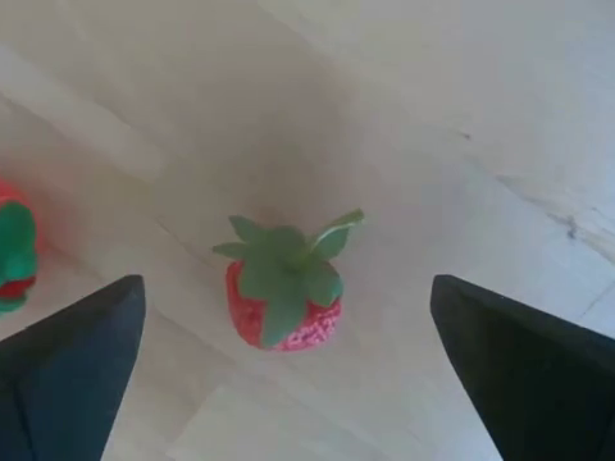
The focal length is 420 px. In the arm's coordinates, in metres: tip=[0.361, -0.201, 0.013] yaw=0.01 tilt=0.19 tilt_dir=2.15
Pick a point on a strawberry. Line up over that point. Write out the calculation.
Strawberry: pixel (285, 282)
Spot straight below the gripper: (297, 302)
Error right in the image ≈ -0.003 m
Error up in the image ≈ 0.007 m
Image right, in the arm's axes = (cos(yaw), sin(yaw)) = (cos(0.01), sin(0.01)) = (1.000, 0.010)
Image up, in the arm's axes = (-sin(yaw), cos(yaw)) = (-0.010, 1.000)
Move = error right × image right + error up × image up = -0.003 × (1.000, 0.010) + 0.007 × (-0.010, 1.000) = (-0.003, 0.007) m
New position = tip + move = (0.361, -0.201) + (-0.003, 0.007) = (0.358, -0.194) m
Length of the move = √((-0.003)² + 0.007²) = 0.008 m
Lined up to begin with (within 0.02 m)? 0.008 < 0.02, so yes
